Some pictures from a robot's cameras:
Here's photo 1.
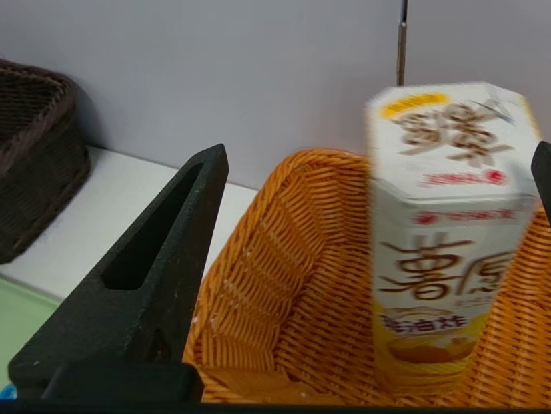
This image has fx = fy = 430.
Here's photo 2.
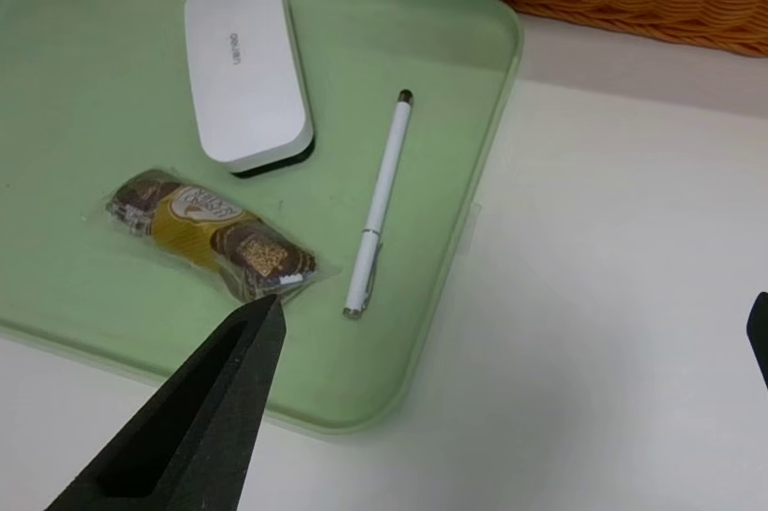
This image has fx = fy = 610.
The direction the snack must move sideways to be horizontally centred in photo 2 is right.
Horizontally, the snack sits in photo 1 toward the right.
